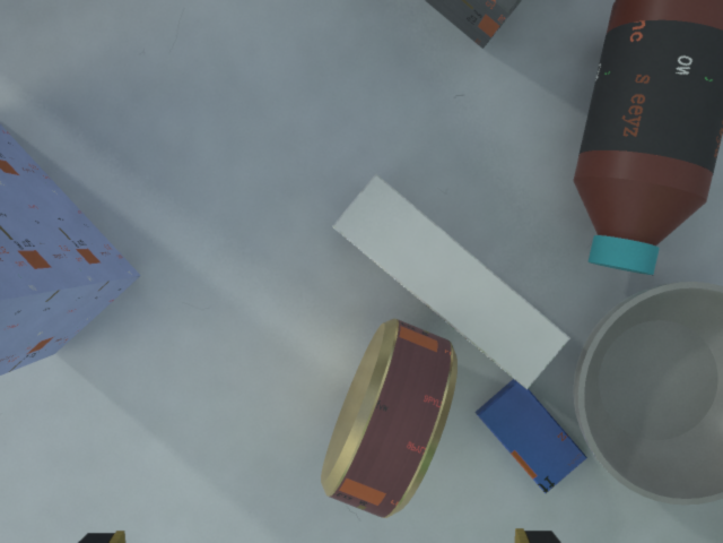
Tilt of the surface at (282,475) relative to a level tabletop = 0°
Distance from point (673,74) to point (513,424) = 18.2 centimeters
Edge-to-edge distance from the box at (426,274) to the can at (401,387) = 0.6 centimeters
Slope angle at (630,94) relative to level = 46°
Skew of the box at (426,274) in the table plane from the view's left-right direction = 40°
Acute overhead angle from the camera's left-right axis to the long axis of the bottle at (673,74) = 78°
